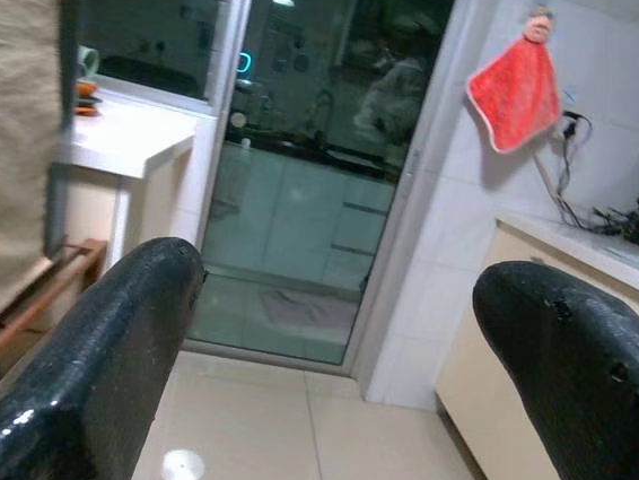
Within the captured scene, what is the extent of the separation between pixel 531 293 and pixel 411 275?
129.3 centimetres

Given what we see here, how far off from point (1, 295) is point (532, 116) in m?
1.172

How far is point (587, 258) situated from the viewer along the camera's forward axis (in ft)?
3.305

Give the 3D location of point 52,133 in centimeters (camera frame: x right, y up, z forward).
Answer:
(-28.7, 11.4, 47.4)

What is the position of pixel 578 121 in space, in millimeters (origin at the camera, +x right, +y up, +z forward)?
(676, 311, 1216)

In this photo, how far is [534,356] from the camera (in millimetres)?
84

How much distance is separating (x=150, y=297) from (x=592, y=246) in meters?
1.165

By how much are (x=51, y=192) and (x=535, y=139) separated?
3.840ft

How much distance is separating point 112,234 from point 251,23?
28.63 inches

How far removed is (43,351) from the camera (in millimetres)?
59

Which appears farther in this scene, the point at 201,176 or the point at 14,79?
the point at 201,176

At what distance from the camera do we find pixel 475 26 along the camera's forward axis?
1215 millimetres

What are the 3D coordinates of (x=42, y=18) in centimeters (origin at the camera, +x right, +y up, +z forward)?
(-25.9, 20.6, 41.2)

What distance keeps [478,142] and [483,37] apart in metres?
0.266

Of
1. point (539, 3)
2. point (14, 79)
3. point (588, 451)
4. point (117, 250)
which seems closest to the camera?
point (588, 451)

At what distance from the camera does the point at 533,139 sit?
4.076 ft

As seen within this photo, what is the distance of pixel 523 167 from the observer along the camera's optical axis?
1278 mm

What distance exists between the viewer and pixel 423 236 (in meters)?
1.323

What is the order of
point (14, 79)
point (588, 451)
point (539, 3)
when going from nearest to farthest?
point (588, 451)
point (14, 79)
point (539, 3)

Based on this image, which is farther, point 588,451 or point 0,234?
point 0,234

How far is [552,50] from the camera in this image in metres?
1.172

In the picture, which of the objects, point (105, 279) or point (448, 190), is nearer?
point (105, 279)

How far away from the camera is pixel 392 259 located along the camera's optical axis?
143.0 cm
